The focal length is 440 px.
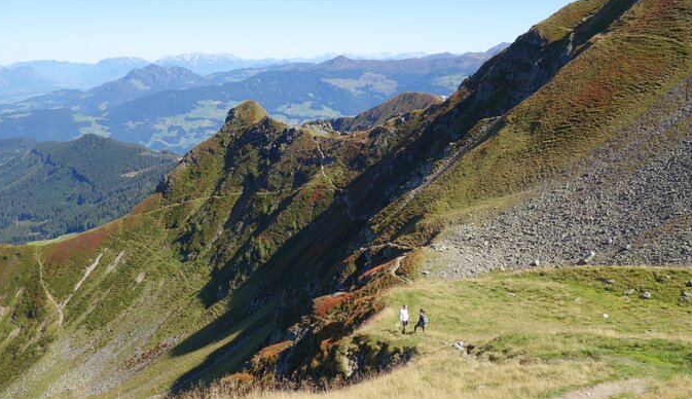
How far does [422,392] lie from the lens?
17.9 meters

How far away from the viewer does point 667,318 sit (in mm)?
26353

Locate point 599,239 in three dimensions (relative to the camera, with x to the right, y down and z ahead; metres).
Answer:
(24.25, 3.79, 40.85)

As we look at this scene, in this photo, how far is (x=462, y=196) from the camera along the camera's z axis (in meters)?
61.4

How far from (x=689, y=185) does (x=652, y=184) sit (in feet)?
10.6

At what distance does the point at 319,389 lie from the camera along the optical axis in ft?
84.8

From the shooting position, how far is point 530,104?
72726mm

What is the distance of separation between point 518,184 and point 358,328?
35.5 meters

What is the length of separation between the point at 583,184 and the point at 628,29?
43.8 m

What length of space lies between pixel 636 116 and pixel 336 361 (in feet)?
176

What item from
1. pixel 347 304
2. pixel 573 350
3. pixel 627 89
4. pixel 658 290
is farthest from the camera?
pixel 627 89

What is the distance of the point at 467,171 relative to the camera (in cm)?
6613

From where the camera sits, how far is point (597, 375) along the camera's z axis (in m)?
18.6

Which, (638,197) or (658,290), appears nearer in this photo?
(658,290)

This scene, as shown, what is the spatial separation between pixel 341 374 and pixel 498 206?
3383cm

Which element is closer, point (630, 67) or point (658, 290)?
point (658, 290)

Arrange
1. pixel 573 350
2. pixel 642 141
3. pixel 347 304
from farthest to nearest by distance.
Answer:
pixel 642 141, pixel 347 304, pixel 573 350

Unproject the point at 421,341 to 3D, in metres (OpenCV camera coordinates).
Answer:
(4.70, 8.85, 26.91)

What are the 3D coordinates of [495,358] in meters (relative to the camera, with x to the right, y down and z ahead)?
(7.99, 8.49, 23.03)

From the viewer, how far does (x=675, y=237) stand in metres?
36.8

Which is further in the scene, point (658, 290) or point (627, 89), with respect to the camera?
point (627, 89)

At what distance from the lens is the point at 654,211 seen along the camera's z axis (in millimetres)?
41409

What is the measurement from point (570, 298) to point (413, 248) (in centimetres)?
2170
